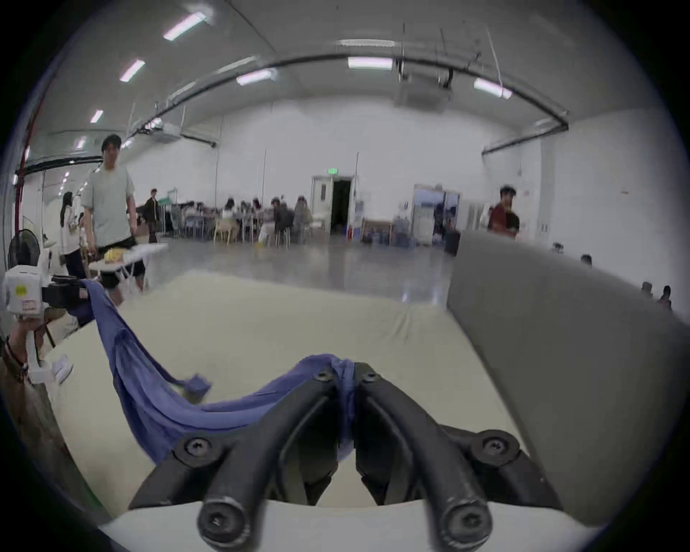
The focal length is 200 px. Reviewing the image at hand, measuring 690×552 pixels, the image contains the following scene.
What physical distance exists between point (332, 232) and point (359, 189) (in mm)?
1822

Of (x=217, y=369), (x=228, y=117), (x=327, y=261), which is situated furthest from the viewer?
(x=228, y=117)

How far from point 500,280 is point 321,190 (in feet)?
22.533

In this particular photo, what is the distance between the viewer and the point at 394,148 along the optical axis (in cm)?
589.0

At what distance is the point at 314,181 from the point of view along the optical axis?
6.594 meters

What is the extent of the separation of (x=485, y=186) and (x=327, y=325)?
25.704 ft

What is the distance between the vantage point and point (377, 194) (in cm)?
647.6

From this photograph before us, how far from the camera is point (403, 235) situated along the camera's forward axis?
19.963 feet

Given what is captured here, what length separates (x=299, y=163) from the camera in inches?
253.11

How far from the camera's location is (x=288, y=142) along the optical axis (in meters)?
6.193

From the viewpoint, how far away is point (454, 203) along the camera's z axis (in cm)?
631.1

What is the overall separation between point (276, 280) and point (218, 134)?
8.304m

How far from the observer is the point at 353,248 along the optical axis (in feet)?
18.151

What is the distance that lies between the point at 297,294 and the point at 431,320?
79.7cm

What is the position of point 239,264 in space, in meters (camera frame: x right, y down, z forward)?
(-1.878, -0.207, 3.337)

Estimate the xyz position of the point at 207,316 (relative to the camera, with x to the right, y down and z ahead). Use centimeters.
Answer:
(-69.5, 20.1, 87.0)

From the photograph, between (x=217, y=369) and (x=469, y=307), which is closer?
(x=217, y=369)

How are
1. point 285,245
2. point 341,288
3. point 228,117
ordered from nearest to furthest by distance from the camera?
point 341,288 → point 285,245 → point 228,117

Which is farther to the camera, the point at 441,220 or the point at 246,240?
the point at 441,220

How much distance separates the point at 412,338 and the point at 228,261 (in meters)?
3.683

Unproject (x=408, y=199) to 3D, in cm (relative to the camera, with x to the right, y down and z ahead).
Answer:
(216.0, -257.8, 639.4)

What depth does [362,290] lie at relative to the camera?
9.136ft

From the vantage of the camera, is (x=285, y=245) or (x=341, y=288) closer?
(x=341, y=288)
